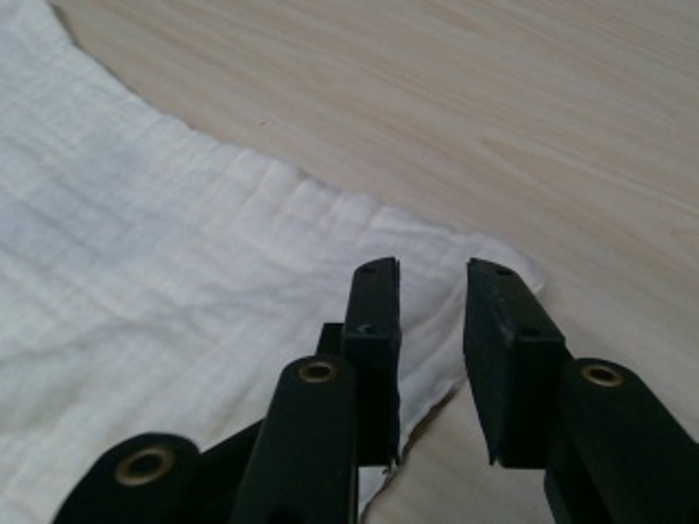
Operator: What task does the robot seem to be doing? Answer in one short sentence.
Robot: The gripper seems to be lining up to grasp the corner of a white cloth, perhaps to fold or move it.
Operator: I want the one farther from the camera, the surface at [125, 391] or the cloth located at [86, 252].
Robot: The farther one is the cloth located at [86, 252].
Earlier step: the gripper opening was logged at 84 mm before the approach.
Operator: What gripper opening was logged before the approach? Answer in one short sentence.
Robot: The gripper opening was logged at 84 mm.
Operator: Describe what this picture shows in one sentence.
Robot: A black two-fingered gripper is held open over the corner of a white, crinkled cloth lying on a light wood-grain surface.
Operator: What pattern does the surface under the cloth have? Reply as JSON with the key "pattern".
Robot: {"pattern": "wood grain"}
